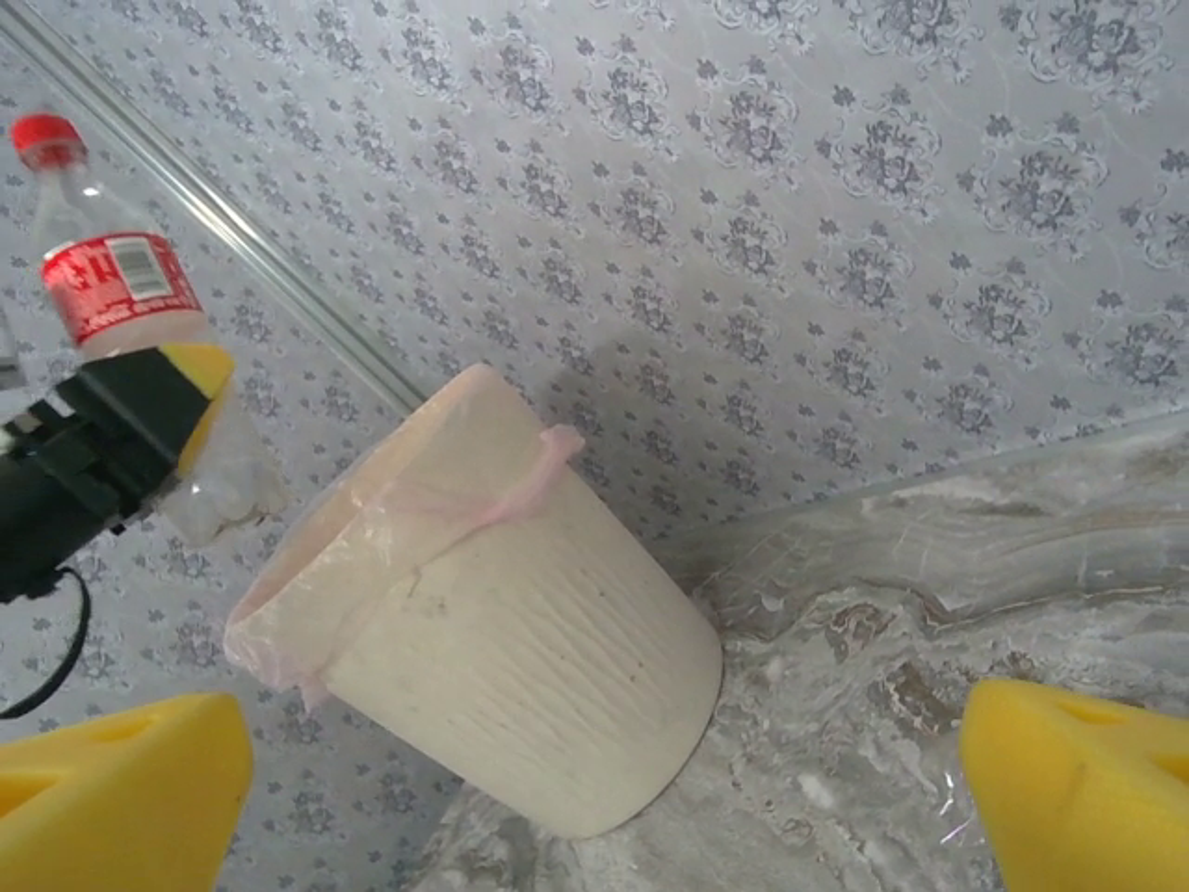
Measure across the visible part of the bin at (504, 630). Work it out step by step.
True size ≈ 38.2 cm
Edges: (330, 490), (685, 763)
Size in pixels = √((685 − 330)² + (763 − 490)²) = 448 px
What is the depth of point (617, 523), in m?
0.57
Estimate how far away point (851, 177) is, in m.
0.46
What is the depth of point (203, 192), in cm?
79.3
